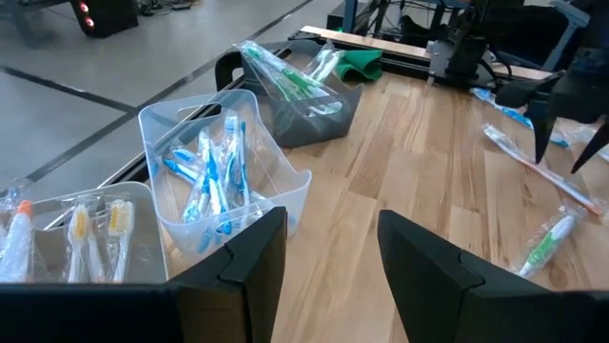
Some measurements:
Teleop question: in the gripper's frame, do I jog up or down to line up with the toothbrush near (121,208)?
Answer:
Down
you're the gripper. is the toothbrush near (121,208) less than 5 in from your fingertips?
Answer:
No
